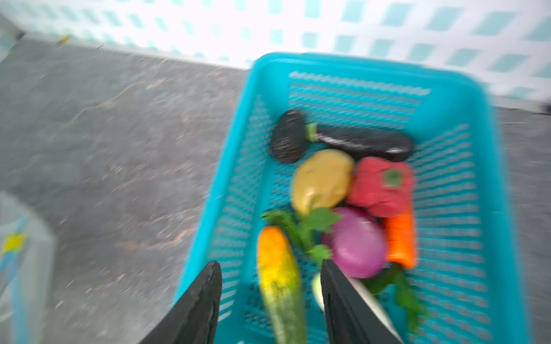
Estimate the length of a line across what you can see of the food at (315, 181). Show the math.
Physical span ~ 7.2 cm
Opposite edges: (293, 177), (348, 188)
Apparent span = sqrt((348 - 293)**2 + (188 - 177)**2) = 56 px
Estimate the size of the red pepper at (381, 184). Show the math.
Physical span ~ 6.3 cm
Opposite edges: (375, 216), (386, 160)
Apparent span = sqrt((386 - 375)**2 + (216 - 160)**2) = 57 px
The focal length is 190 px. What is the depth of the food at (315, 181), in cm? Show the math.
Depth = focal length * physical span / apparent span = 190 * 7.2 / 56 = 24.4 cm
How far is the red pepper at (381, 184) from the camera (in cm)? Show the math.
Depth = focal length * physical span / apparent span = 190 * 6.3 / 57 = 21.0 cm
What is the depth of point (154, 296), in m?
0.262
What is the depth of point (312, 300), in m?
0.246
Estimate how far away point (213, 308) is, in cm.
7.2
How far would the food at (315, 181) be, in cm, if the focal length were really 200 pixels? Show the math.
Depth = focal length * physical span / apparent span = 200 * 7.2 / 56 = 25.7 cm
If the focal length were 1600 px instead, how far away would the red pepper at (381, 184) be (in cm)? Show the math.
Depth = focal length * physical span / apparent span = 1600 * 6.3 / 57 = 176.8 cm
